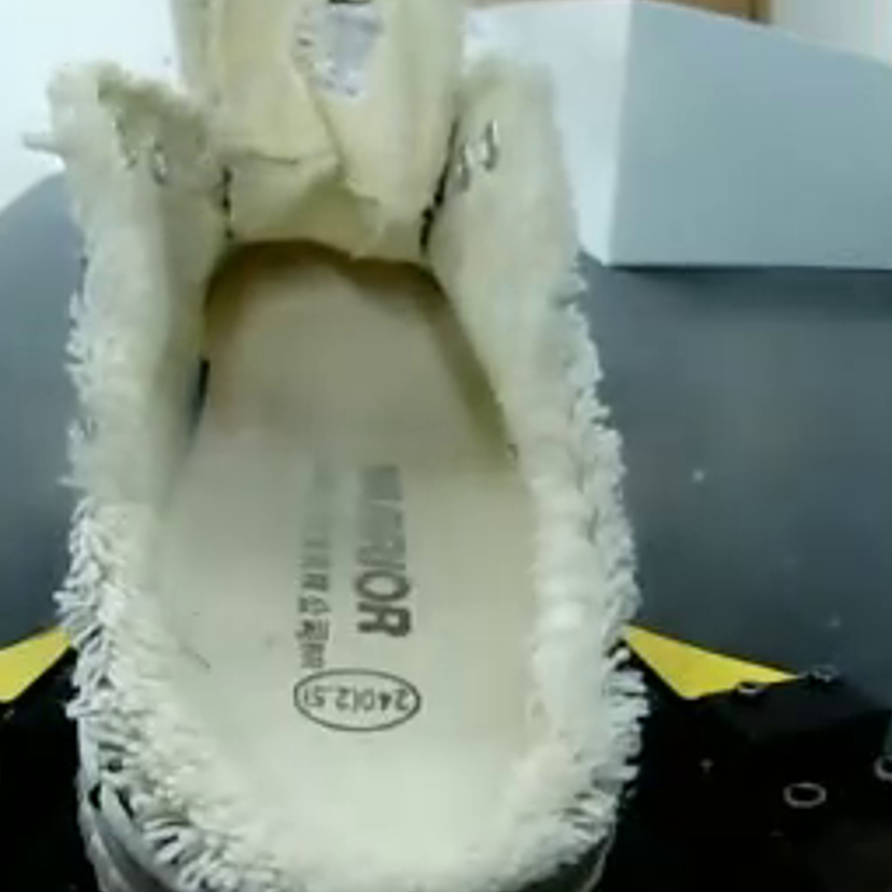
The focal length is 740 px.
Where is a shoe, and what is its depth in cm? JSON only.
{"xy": [355, 589], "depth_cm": 11.6}
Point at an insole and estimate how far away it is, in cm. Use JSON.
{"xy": [344, 519], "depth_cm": 13.2}
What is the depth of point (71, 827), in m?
0.093
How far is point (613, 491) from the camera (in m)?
0.089
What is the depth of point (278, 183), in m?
0.174
